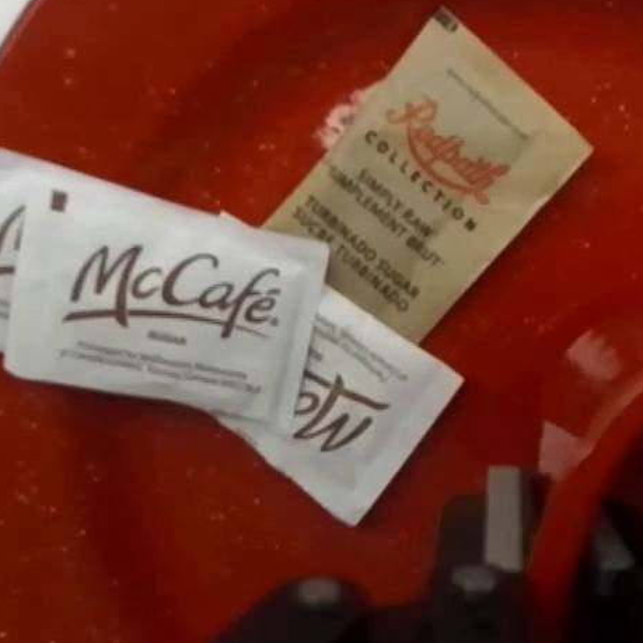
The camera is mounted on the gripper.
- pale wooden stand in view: no
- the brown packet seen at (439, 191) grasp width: 2.2 inches
